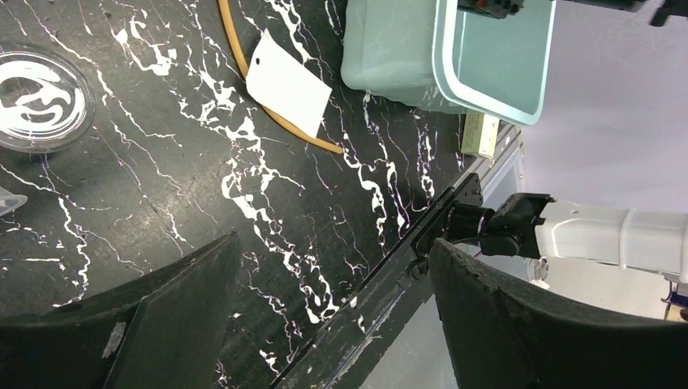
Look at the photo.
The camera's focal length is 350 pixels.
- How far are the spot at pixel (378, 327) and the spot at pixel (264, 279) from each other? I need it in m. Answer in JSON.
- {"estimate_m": 0.210}
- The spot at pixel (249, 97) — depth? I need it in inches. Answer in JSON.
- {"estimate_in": 12.3}
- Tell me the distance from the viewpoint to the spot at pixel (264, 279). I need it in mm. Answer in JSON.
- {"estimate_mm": 349}
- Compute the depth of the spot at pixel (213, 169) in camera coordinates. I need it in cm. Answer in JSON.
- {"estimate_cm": 29.9}
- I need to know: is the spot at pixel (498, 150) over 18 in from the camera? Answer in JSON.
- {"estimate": true}
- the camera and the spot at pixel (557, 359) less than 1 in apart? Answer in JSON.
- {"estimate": false}
